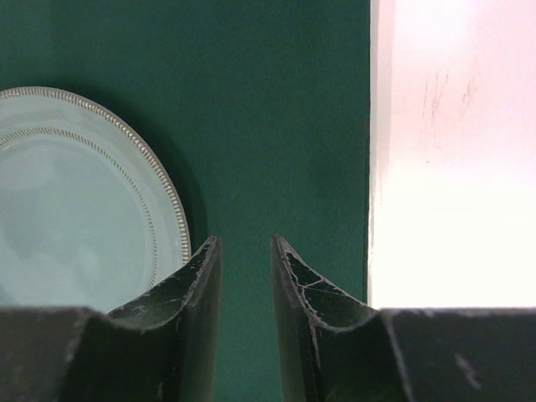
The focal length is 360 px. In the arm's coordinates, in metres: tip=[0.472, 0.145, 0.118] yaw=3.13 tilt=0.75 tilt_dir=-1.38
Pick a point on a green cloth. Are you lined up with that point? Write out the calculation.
Green cloth: pixel (231, 77)
Spot straight below the gripper: (272, 205)
Offset right in the image ≈ -0.027 m
Offset up in the image ≈ 0.084 m
Image right, in the arm's axes = (cos(yaw), sin(yaw)) = (cos(3.13), sin(3.13)) = (-1.000, 0.012)
Image up, in the arm's axes = (-sin(yaw), cos(yaw)) = (-0.012, -1.000)
Move = offset right · image right + offset up · image up = -0.027 · (-1.000, 0.012) + 0.084 · (-0.012, -1.000) = (0.026, -0.084) m
New position = tip + move = (0.472, 0.145) + (0.026, -0.084) = (0.498, 0.061) m
Length of the move = √(0.026² + (-0.084)²) = 0.088 m
Lined up (within 0.02 m)? 0.088 ≥ 0.02, so no
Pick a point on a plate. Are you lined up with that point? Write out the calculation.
Plate: pixel (54, 221)
Spot straight below the gripper: (272, 205)
Offset right in the image ≈ -0.167 m
Offset up in the image ≈ -0.017 m
Image right, in the arm's axes = (cos(yaw), sin(yaw)) = (cos(3.13), sin(3.13)) = (-1.000, 0.012)
Image up, in the arm's axes = (-sin(yaw), cos(yaw)) = (-0.012, -1.000)
Move = offset right · image right + offset up · image up = -0.167 · (-1.000, 0.012) + (-0.017) · (-0.012, -1.000) = (0.167, 0.015) m
New position = tip + move = (0.472, 0.145) + (0.167, 0.015) = (0.639, 0.160) m
Length of the move = √(0.167² + 0.015²) = 0.168 m
Lined up (within 0.02 m)? 0.168 ≥ 0.02, so no
